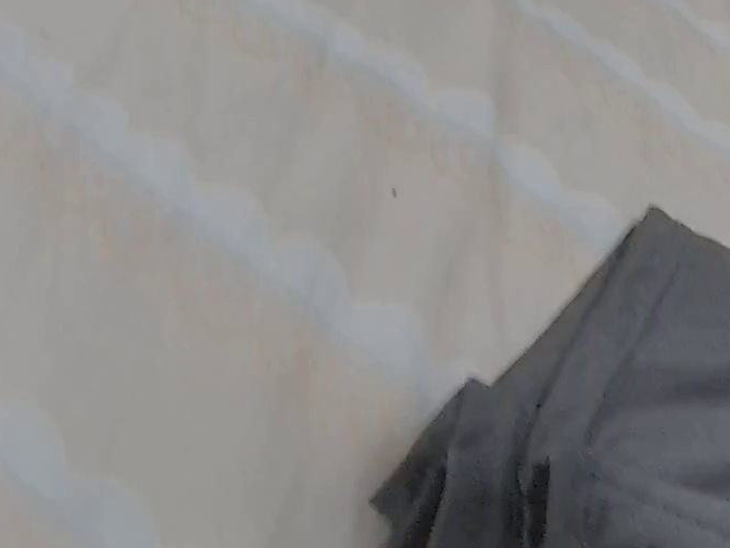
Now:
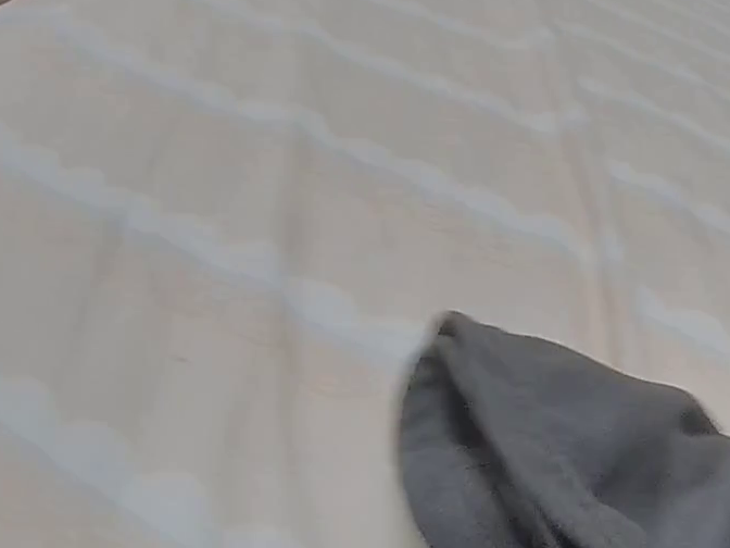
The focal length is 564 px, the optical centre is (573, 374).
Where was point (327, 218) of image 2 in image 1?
[531, 82]
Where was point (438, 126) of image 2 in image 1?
[628, 14]
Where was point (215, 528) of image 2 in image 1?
[428, 362]
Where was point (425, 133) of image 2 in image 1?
[617, 18]
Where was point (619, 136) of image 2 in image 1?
out of view
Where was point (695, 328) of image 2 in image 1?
out of view
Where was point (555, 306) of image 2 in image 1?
[728, 215]
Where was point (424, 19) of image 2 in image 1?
out of view
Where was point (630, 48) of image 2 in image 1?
out of view
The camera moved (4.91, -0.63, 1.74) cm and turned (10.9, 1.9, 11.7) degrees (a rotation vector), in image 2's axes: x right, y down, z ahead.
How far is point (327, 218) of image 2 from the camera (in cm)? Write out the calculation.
Match in image 1: (531, 82)
Lens distortion: too large to triangulate
Depth: about 18.9 cm
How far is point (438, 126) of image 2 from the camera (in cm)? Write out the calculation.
Match in image 1: (628, 14)
Lens distortion: too large to triangulate
Depth: about 23.9 cm
